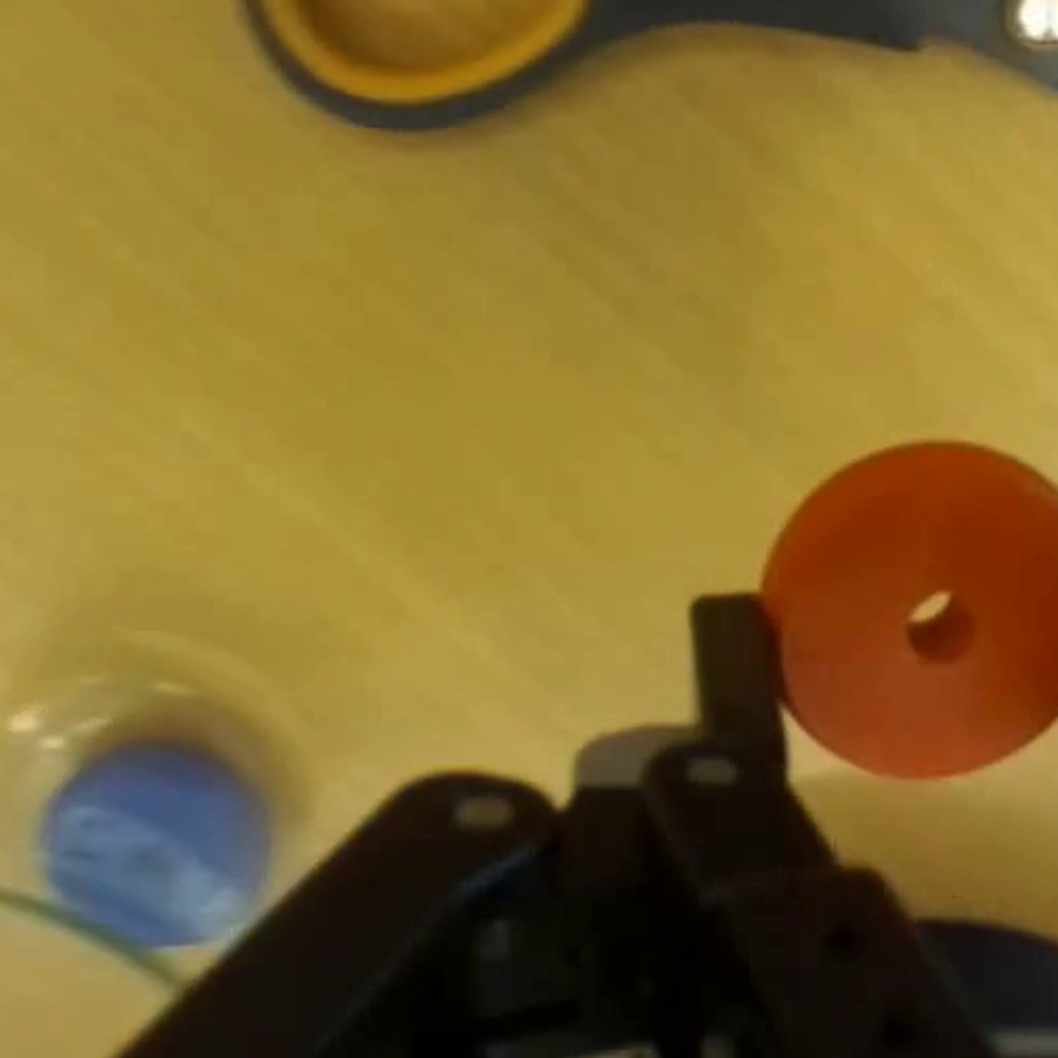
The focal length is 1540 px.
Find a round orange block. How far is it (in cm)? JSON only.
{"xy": [933, 577], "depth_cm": 16.0}
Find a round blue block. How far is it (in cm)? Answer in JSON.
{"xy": [151, 839], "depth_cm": 25.3}
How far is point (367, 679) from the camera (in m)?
0.260
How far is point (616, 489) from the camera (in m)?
0.245
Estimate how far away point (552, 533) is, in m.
0.248
